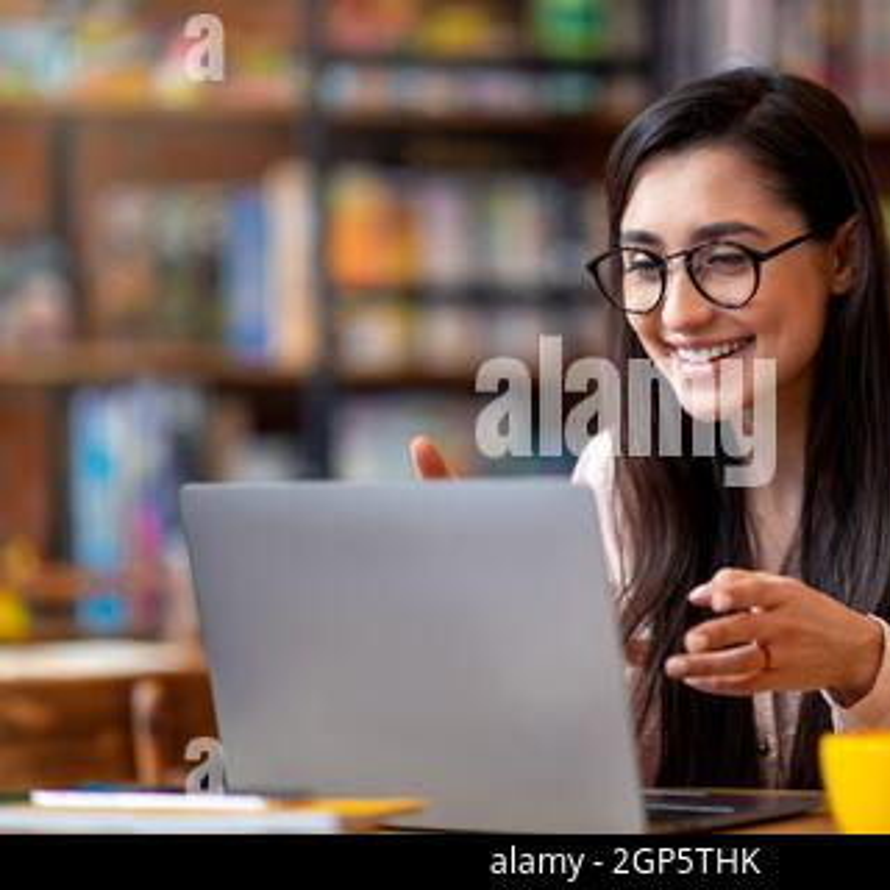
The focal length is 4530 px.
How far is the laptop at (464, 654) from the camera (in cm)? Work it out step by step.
Edges: (186, 487), (683, 809)
Physical size ≈ 35.8 cm
Size in pixels = √((683 - 186)² + (809 - 487)²) = 592 px
Depth = focal length × physical size / size in pixels = 4530 × 35.8 / 592 = 273.9 cm
